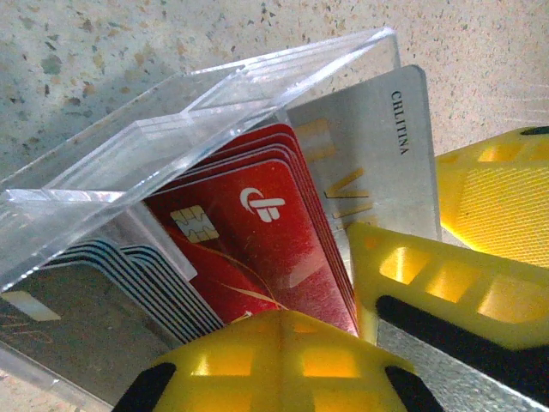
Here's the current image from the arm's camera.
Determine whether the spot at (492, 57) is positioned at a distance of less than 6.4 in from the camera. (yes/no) no
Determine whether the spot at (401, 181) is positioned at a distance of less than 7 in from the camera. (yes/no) yes
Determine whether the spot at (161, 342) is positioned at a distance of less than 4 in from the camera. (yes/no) yes
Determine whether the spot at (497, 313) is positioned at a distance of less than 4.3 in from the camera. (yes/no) yes
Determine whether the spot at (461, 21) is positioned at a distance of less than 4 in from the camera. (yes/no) no
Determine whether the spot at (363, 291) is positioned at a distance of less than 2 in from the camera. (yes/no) no
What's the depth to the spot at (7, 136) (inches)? 3.3
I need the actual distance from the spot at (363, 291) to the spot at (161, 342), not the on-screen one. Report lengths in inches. 1.8
